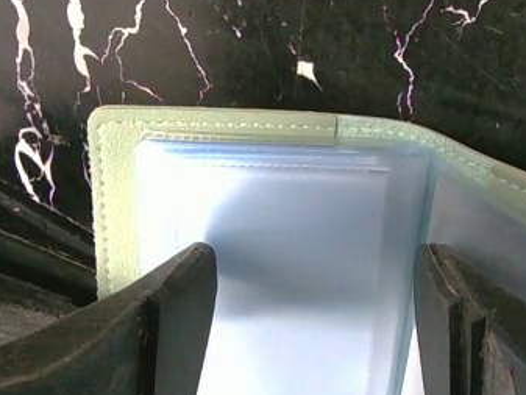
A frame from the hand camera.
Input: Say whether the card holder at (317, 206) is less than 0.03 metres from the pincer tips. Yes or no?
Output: Yes.
